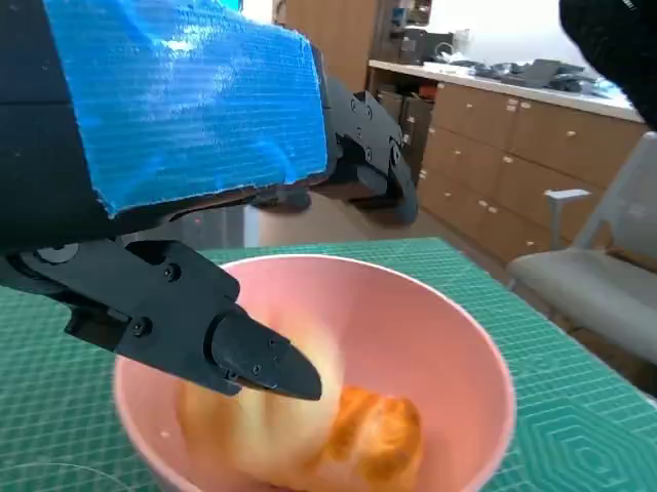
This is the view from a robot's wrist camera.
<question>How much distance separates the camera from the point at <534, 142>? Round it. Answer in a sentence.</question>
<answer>It's about 75 inches away.</answer>
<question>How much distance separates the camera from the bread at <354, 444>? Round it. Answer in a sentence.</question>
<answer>It's about 7 inches away.</answer>
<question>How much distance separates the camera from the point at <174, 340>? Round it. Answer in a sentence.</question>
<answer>It's about 3 inches away.</answer>
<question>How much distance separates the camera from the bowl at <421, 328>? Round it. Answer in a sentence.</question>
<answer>It's about 10 inches away.</answer>
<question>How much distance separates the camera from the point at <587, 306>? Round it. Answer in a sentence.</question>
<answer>It's about 42 inches away.</answer>
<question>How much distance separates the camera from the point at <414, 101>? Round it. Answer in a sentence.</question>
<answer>It's about 113 inches away.</answer>
